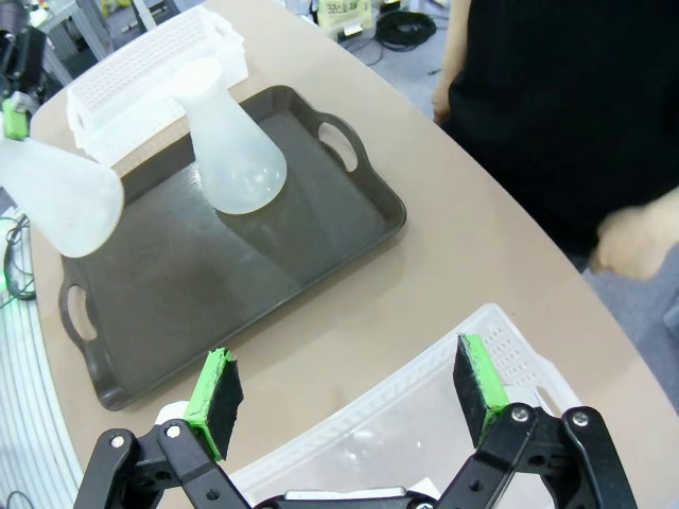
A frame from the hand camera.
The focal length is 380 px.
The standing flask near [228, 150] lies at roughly 35.7 centimetres from the camera.
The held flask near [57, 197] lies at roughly 27.5 centimetres from the camera.
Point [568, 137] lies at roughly 34.8 centimetres from the camera.
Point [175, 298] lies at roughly 40.2 centimetres from the camera.
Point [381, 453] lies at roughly 31.7 centimetres from the camera.
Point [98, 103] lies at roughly 57.4 centimetres from the camera.
